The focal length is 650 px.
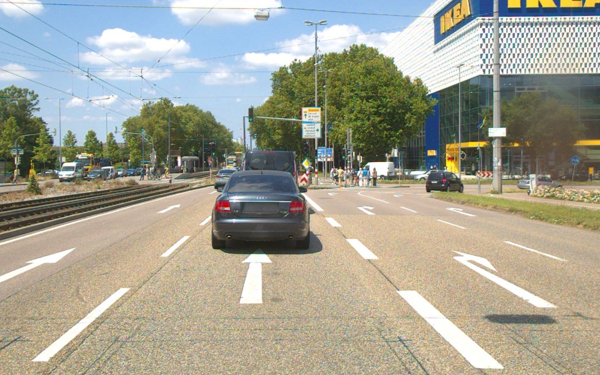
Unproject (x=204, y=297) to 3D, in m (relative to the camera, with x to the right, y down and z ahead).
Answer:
(-1.13, 1.24, 7.68)

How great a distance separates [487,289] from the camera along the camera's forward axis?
8.42 m

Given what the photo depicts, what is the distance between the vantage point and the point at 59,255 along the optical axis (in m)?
11.1

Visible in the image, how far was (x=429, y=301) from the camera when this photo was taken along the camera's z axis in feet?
24.9

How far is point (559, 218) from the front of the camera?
19463 millimetres

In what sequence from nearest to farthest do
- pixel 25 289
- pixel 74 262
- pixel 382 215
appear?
pixel 25 289 → pixel 74 262 → pixel 382 215

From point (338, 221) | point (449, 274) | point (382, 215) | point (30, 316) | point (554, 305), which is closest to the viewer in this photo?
point (30, 316)

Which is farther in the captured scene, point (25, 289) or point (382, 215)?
point (382, 215)

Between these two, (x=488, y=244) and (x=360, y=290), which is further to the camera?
(x=488, y=244)

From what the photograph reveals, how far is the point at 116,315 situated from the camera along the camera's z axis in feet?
21.9

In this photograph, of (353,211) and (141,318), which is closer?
(141,318)

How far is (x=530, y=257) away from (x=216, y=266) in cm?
552

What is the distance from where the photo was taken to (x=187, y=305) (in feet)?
23.7

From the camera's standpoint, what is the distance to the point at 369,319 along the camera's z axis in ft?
22.2

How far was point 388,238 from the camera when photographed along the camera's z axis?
1424 centimetres

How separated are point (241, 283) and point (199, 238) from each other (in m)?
5.28

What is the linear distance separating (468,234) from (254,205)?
6.16 m

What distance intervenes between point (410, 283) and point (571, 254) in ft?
15.5

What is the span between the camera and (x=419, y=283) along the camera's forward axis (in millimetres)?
8803

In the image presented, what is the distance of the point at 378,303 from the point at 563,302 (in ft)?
7.09

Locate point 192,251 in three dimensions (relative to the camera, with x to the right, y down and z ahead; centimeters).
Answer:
(-195, 110, 1170)

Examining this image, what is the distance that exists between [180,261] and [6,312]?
12.9 feet

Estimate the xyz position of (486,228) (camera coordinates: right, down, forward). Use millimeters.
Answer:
(4841, 1024, 17069)
